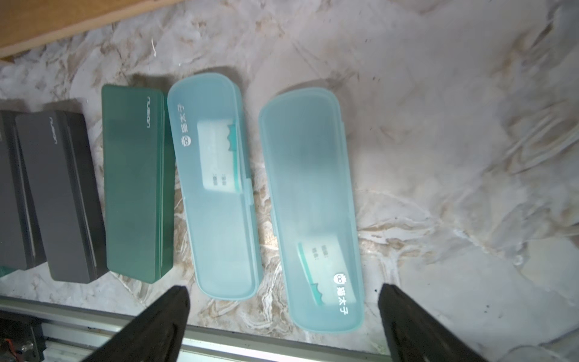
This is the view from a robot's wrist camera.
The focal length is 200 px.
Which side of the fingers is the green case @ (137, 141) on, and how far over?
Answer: left by 0.151 meters
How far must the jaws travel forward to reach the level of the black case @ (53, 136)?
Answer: 0.158 meters
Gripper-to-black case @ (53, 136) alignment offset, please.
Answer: left by 0.261 meters, then up by 0.027 meters
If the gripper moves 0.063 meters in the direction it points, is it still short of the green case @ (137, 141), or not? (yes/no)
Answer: yes
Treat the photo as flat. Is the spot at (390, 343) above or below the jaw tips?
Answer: below
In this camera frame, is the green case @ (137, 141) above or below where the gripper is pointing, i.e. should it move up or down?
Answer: up
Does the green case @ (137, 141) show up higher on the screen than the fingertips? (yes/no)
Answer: yes
